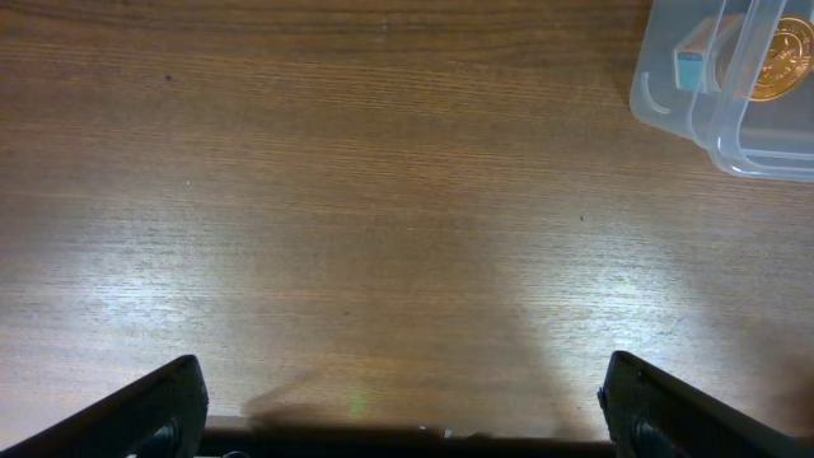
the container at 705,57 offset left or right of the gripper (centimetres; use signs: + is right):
13
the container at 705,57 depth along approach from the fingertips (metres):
0.13
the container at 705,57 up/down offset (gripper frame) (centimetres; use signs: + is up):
6
